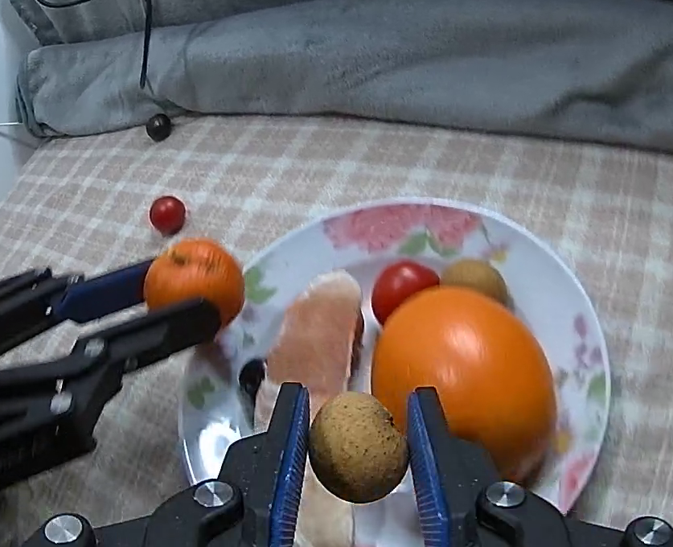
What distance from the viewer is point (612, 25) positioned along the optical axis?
0.221 metres

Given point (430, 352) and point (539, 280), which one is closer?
point (430, 352)

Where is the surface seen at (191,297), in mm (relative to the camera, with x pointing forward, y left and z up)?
(177, 53, -9)

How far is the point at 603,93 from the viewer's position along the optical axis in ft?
0.788

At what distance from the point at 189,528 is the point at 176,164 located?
34.4 cm

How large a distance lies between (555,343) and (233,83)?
295 millimetres

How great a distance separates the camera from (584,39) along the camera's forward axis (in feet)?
0.766

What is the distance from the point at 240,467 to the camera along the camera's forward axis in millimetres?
93

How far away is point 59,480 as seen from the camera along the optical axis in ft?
0.786

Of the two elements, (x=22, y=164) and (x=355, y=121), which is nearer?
(x=355, y=121)

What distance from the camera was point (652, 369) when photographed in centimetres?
18.3

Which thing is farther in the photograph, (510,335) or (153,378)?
(153,378)

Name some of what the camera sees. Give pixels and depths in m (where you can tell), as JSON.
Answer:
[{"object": "peeled pale pink citrus segment", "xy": [320, 331], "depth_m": 0.184}, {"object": "red cherry tomato", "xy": [404, 286]}, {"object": "small brown rough-skinned round fruit", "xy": [358, 447], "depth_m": 0.112}]

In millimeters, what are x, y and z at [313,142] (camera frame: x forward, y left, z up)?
(334, 16, 90)

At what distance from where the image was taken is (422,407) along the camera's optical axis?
0.361ft

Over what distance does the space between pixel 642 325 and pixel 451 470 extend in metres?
0.161

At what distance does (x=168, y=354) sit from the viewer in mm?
164

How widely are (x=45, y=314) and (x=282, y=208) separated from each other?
16.1 centimetres
